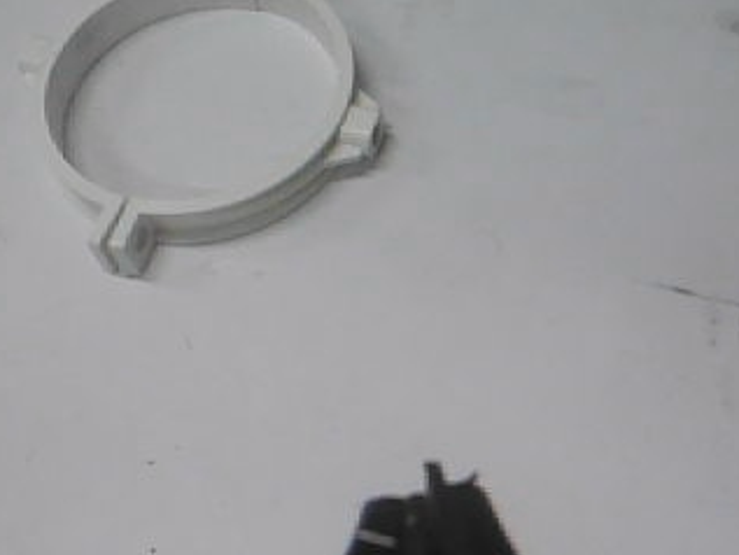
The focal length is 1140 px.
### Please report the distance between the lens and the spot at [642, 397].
The spot at [642, 397] sits about 37.0 centimetres away.

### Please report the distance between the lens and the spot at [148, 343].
The spot at [148, 343] sits about 40.0 centimetres away.

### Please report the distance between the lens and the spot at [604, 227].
The spot at [604, 227] sits about 40.4 centimetres away.

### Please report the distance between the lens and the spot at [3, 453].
The spot at [3, 453] sits about 38.4 centimetres away.

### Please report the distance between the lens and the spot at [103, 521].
The spot at [103, 521] sits about 36.8 centimetres away.

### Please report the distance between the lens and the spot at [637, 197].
The spot at [637, 197] sits about 40.9 centimetres away.

